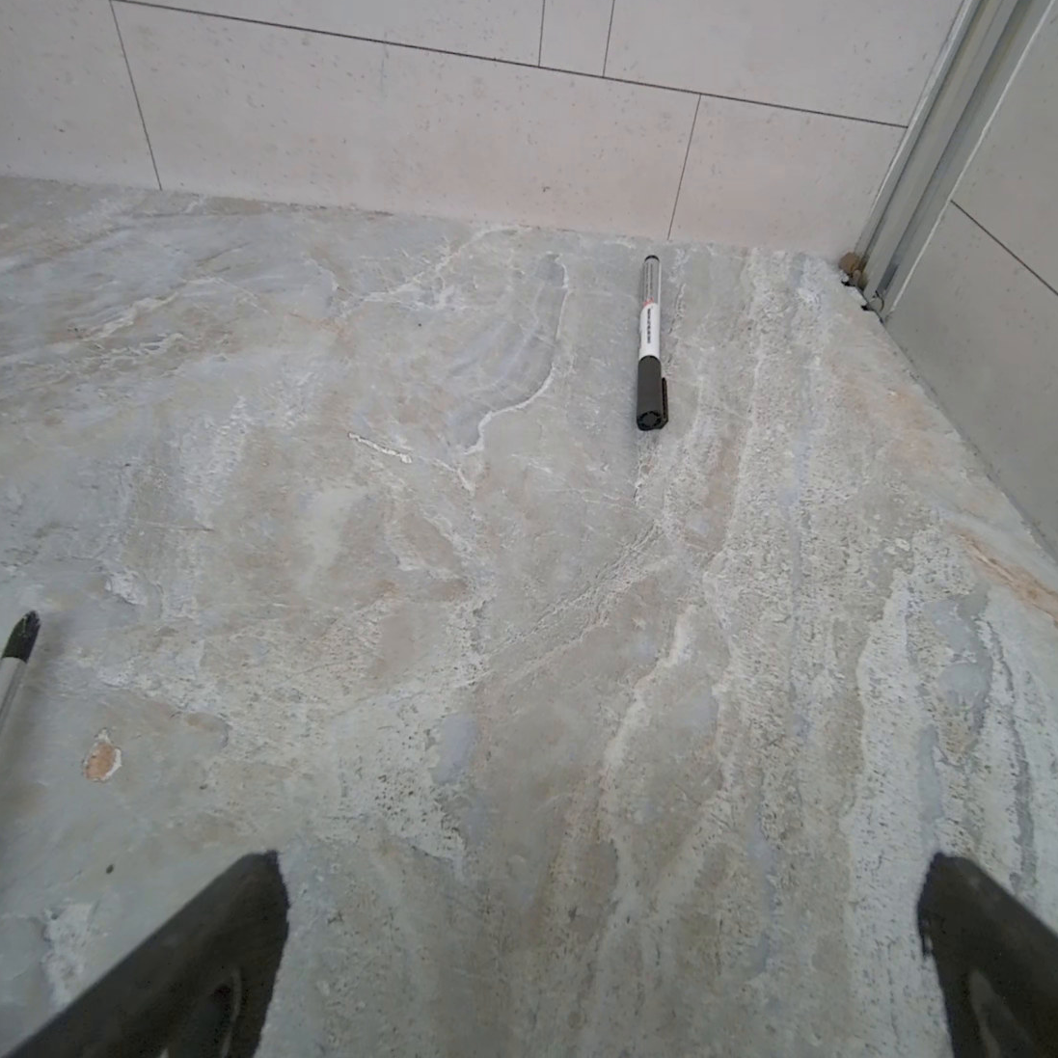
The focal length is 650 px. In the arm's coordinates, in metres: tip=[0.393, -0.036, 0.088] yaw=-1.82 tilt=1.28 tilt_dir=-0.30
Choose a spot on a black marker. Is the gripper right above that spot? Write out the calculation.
Black marker: pixel (653, 389)
Where the gripper would land: (562, 998)
Offset right in the image ≈ 0.027 m
Offset up in the image ≈ 0.211 m
Image right, in the arm's axes = (cos(yaw), sin(yaw)) = (cos(-1.82), sin(-1.82)) = (-0.247, -0.969)
Image up, in the arm's axes = (-sin(yaw), cos(yaw)) = (0.969, -0.247)
Move = offset right × image right + offset up × image up = 0.027 × (-0.247, -0.969) + 0.211 × (0.969, -0.247) = (0.198, -0.078) m
Target = tip + move = (0.393, -0.036) + (0.198, -0.078) = (0.591, -0.114) m
Distance to move = √(0.198² + (-0.078)²) = 0.213 m
Lined up (within 0.02 m)? 0.213 ≥ 0.02, so no
